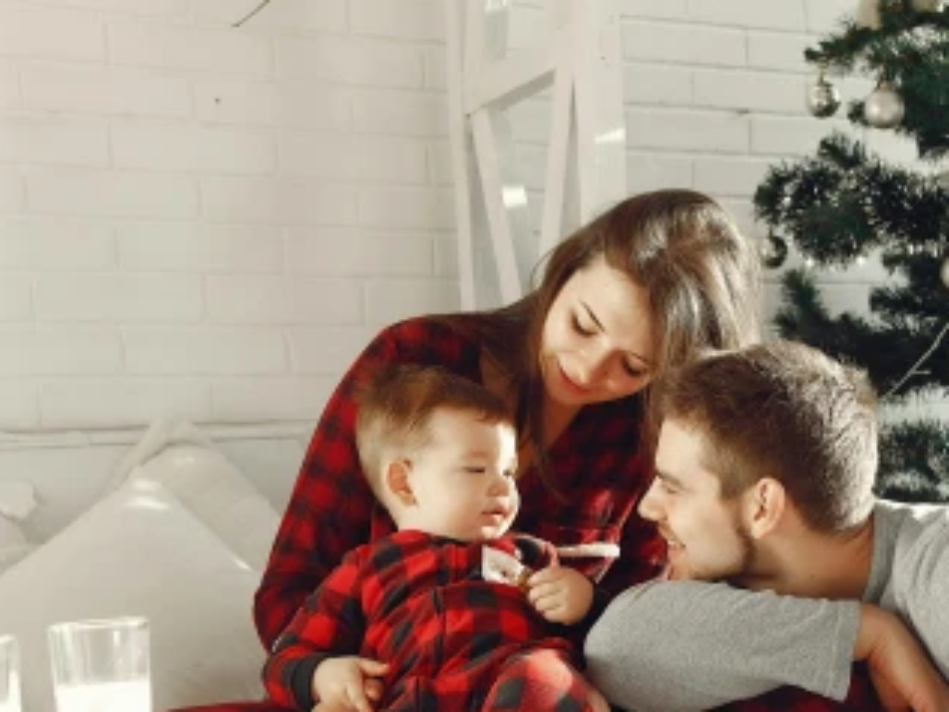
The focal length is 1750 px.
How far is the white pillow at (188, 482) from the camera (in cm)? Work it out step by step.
Edge pixels: (135, 444), (277, 529)
Physical size ≈ 27.4 cm
Apparent size = √((277 - 135)² + (529 - 444)²) = 165 px
Depth = focal length × physical size / apparent size = 1750 × 27.4 / 165 = 290.6 cm
